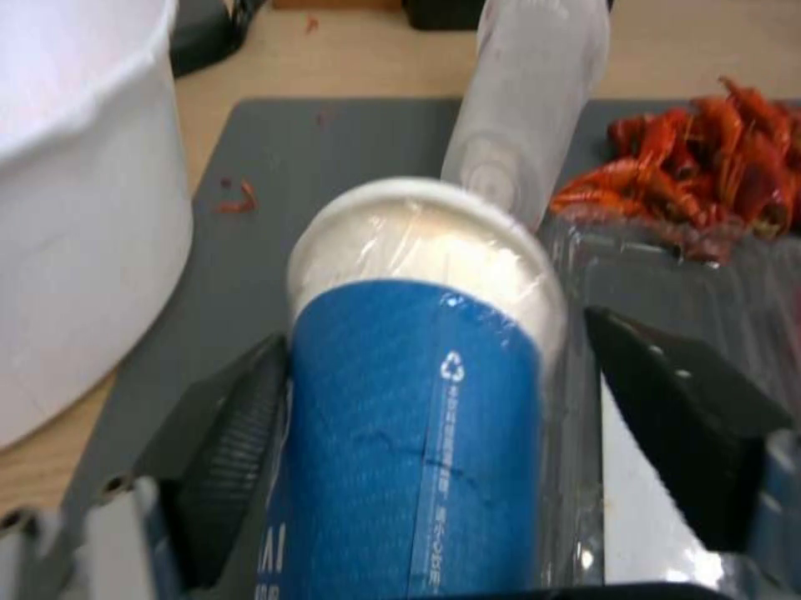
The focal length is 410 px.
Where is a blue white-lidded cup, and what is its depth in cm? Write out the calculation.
Position in the image: (426, 301)
Endpoints: (293, 384), (541, 409)
Apparent span = sqrt((541 - 293)**2 + (409 - 384)**2) = 249 px
True span ~ 6.7 cm
Depth = focal length * true span / apparent span = 410 * 6.7 / 249 = 11.0 cm
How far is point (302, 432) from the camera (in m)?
0.100
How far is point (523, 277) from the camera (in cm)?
11.4
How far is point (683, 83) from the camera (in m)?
0.381
